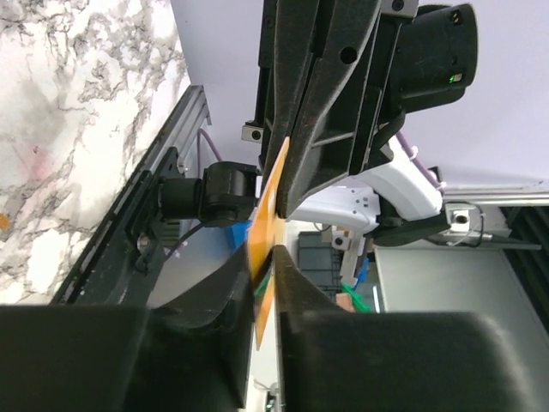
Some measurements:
<question>So how far away from us is the gold credit card at (266, 232) in this picture?</question>
<answer>about 129mm</answer>
